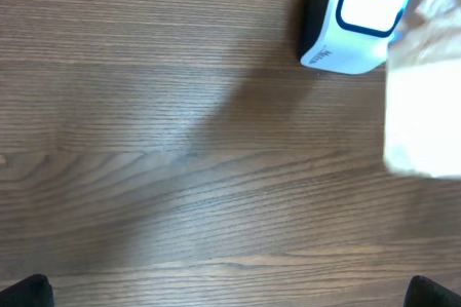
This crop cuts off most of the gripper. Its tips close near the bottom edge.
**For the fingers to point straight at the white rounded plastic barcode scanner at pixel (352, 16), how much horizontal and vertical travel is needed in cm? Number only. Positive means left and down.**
(-12.6, -7.0)

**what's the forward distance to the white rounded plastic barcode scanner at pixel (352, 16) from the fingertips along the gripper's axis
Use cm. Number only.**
28.9

